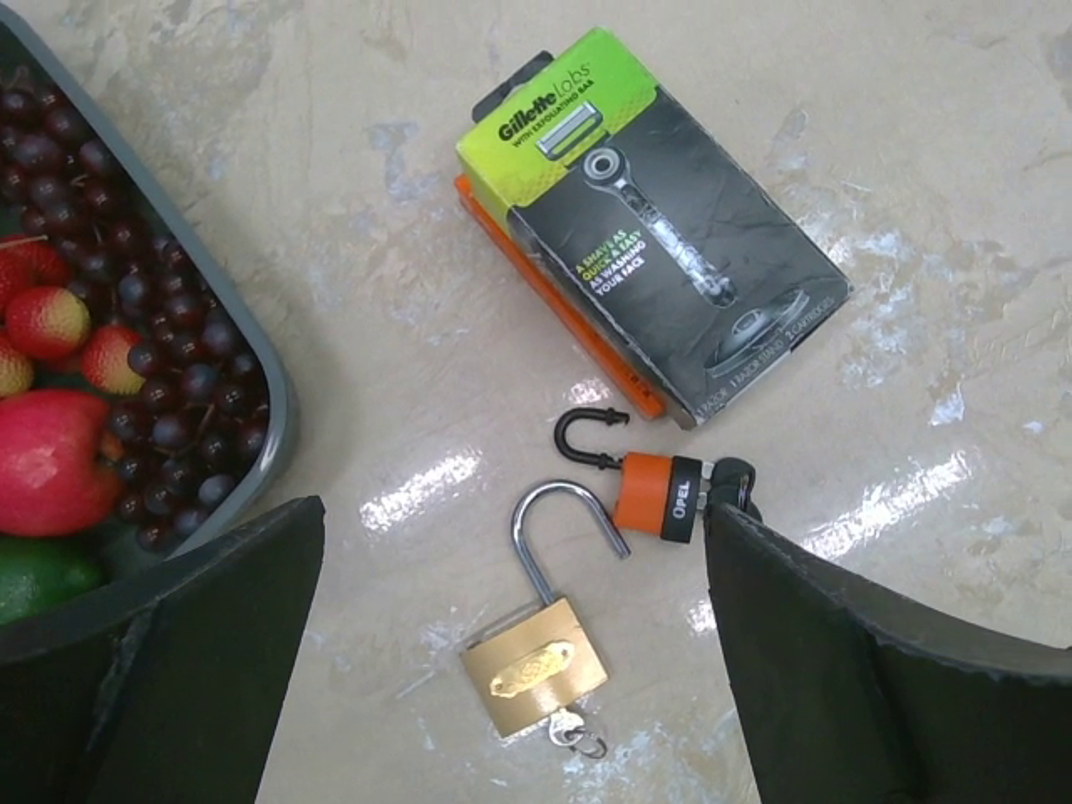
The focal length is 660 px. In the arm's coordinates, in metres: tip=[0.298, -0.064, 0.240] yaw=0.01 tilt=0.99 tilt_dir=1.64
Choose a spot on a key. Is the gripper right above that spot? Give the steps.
Key: pixel (573, 731)
Where the gripper would land: (562, 507)
Error right in the picture ≈ 0.007 m
Error up in the picture ≈ -0.121 m
Picture right, in the arm's axes = (cos(yaw), sin(yaw)) = (cos(0.01), sin(0.01)) = (1.000, 0.010)
Picture up, in the arm's axes = (-sin(yaw), cos(yaw)) = (-0.010, 1.000)
Move = error right × picture right + error up × picture up = 0.007 × (1.000, 0.010) + (-0.121) × (-0.010, 1.000) = (0.008, -0.121) m
Target = tip + move = (0.298, -0.064) + (0.008, -0.121) = (0.306, -0.185) m
Length of the move = √(0.008² + (-0.121)²) = 0.121 m
Lined up (within 0.02 m)? 0.121 ≥ 0.02, so no
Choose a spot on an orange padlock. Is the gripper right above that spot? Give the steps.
Orange padlock: pixel (654, 491)
Where the gripper would land: (562, 507)
Error right in the picture ≈ 0.050 m
Error up in the picture ≈ 0.008 m
Picture right, in the arm's axes = (cos(yaw), sin(yaw)) = (cos(0.01), sin(0.01)) = (1.000, 0.010)
Picture up, in the arm's axes = (-sin(yaw), cos(yaw)) = (-0.010, 1.000)
Move = error right × picture right + error up × picture up = 0.050 × (1.000, 0.010) + 0.008 × (-0.010, 1.000) = (0.050, 0.009) m
Target = tip + move = (0.298, -0.064) + (0.050, 0.009) = (0.348, -0.055) m
Length of the move = √(0.050² + 0.009²) = 0.051 m
Lined up (within 0.02 m)? 0.051 ≥ 0.02, so no
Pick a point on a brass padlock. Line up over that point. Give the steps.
Brass padlock: pixel (533, 667)
Where the gripper would land: (562, 507)
Error right in the picture ≈ -0.015 m
Error up in the picture ≈ -0.085 m
Picture right, in the arm's axes = (cos(yaw), sin(yaw)) = (cos(0.01), sin(0.01)) = (1.000, 0.010)
Picture up, in the arm's axes = (-sin(yaw), cos(yaw)) = (-0.010, 1.000)
Move = error right × picture right + error up × picture up = -0.015 × (1.000, 0.010) + (-0.085) × (-0.010, 1.000) = (-0.014, -0.085) m
Target = tip + move = (0.298, -0.064) + (-0.014, -0.085) = (0.284, -0.149) m
Length of the move = √((-0.014)² + (-0.085)²) = 0.086 m
Lined up to begin with (within 0.02 m)? 0.086 ≥ 0.02, so no
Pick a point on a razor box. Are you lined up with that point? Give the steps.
Razor box: pixel (662, 235)
Where the gripper would land: (562, 507)
Error right in the picture ≈ 0.051 m
Error up in the picture ≈ 0.127 m
Picture right, in the arm's axes = (cos(yaw), sin(yaw)) = (cos(0.01), sin(0.01)) = (1.000, 0.010)
Picture up, in the arm's axes = (-sin(yaw), cos(yaw)) = (-0.010, 1.000)
Move = error right × picture right + error up × picture up = 0.051 × (1.000, 0.010) + 0.127 × (-0.010, 1.000) = (0.050, 0.128) m
Target = tip + move = (0.298, -0.064) + (0.050, 0.128) = (0.348, 0.064) m
Length of the move = √(0.050² + 0.128²) = 0.137 m
Lined up (within 0.02 m)? 0.137 ≥ 0.02, so no
